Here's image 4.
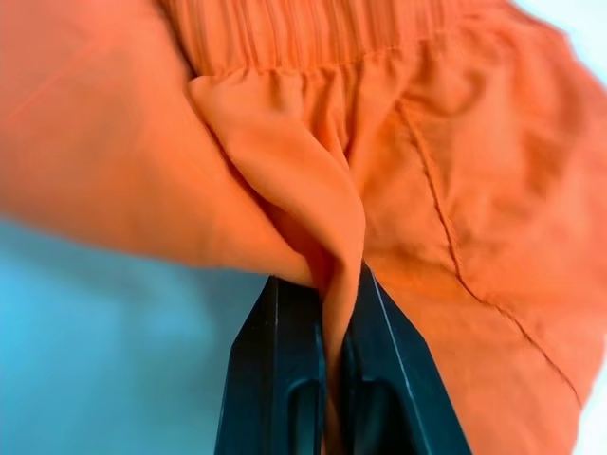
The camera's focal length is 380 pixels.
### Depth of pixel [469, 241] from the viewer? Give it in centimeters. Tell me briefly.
Pixel [469, 241] has a depth from the camera of 10.1 centimeters.

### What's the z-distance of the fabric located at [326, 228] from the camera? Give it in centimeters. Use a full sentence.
In camera coordinates, the fabric located at [326, 228] has a depth of 6.7 centimeters.

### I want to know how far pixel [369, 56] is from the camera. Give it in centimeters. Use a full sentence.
Judging by eye, pixel [369, 56] is 9.9 centimeters from the camera.

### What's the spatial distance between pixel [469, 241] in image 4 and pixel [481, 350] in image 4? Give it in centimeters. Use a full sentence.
The vector from pixel [469, 241] in image 4 to pixel [481, 350] in image 4 has a length of 2.9 centimeters.

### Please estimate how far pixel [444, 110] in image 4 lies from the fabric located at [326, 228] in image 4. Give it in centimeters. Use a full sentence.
Measured point to point, pixel [444, 110] in image 4 and the fabric located at [326, 228] in image 4 are 6.1 centimeters apart.

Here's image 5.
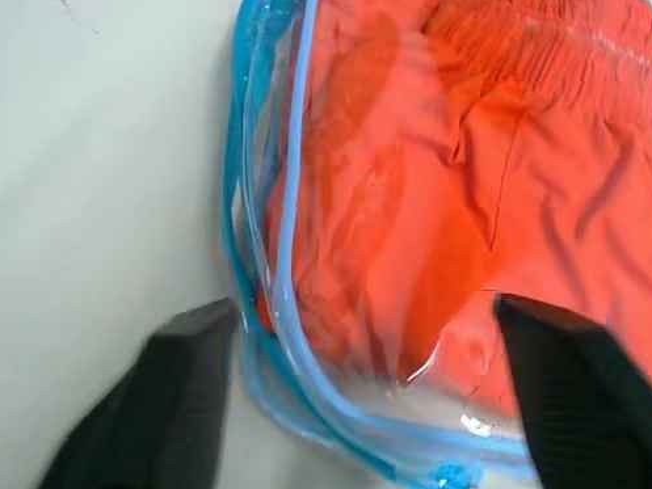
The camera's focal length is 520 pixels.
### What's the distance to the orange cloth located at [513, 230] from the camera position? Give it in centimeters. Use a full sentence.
From where the picture was taken, the orange cloth located at [513, 230] is about 13.9 centimeters away.

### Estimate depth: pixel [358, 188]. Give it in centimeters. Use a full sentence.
Seen from the camera, pixel [358, 188] lies at a depth of 12.8 centimeters.

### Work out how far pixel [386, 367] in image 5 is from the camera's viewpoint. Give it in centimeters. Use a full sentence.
In camera coordinates, pixel [386, 367] in image 5 has a depth of 11.9 centimeters.

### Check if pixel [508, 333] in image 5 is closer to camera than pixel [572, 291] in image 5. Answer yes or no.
yes

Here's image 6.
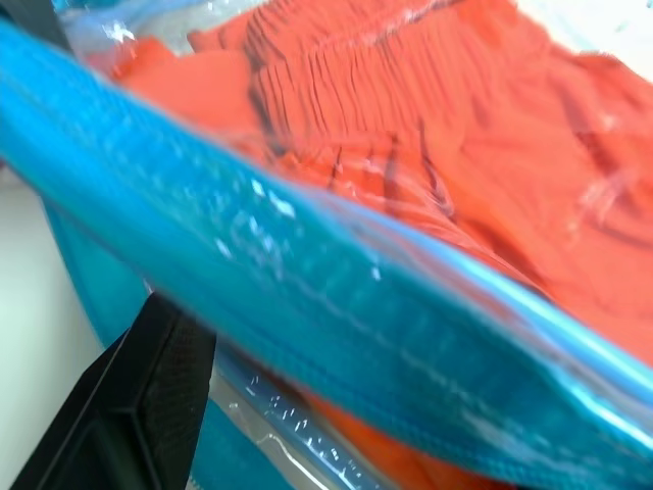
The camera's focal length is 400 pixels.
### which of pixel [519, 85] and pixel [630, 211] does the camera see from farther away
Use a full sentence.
Between pixel [519, 85] and pixel [630, 211], the one lying at greater depth is pixel [519, 85].

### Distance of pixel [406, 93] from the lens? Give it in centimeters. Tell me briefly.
Pixel [406, 93] is at a depth of 16.6 centimeters.

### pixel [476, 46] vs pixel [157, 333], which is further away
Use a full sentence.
Of pixel [476, 46] and pixel [157, 333], the one farther from the camera is pixel [476, 46].

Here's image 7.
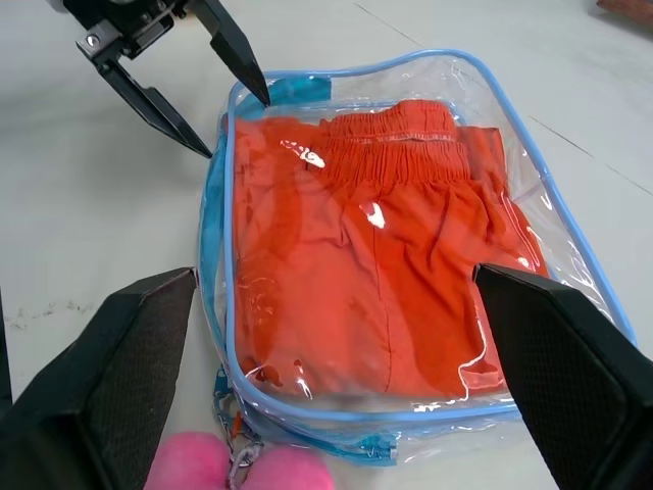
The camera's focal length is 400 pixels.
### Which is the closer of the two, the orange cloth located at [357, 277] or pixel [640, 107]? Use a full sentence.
Of the orange cloth located at [357, 277] and pixel [640, 107], the lower depth value goes to the orange cloth located at [357, 277].

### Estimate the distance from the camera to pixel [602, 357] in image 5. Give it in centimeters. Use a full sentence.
From where the picture was taken, pixel [602, 357] in image 5 is about 6.9 centimeters away.

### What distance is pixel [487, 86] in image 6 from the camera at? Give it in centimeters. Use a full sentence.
The range from the camera to pixel [487, 86] in image 6 is 18.5 centimeters.

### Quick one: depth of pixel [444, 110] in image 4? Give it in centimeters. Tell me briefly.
Pixel [444, 110] in image 4 is at a depth of 10.4 centimeters.

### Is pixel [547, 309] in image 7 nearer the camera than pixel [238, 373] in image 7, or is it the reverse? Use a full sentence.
Between pixel [547, 309] in image 7 and pixel [238, 373] in image 7, the one that comes first in depth is pixel [547, 309] in image 7.

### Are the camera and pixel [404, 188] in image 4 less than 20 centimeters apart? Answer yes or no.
yes

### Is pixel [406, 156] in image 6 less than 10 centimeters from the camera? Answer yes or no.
no

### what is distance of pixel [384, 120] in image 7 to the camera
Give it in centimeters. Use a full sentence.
Judging by eye, pixel [384, 120] in image 7 is 25.6 centimeters from the camera.

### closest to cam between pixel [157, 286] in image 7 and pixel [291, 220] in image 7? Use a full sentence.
Weighing pixel [157, 286] in image 7 against pixel [291, 220] in image 7 for camera distance, the nearer is pixel [157, 286] in image 7.

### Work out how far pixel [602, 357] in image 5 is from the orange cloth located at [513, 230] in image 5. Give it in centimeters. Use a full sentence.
The 3D distance between pixel [602, 357] in image 5 and the orange cloth located at [513, 230] in image 5 comes to 7.4 centimeters.

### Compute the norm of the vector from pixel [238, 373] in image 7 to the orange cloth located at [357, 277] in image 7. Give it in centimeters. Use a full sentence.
The distance of pixel [238, 373] in image 7 from the orange cloth located at [357, 277] in image 7 is about 7.0 centimeters.

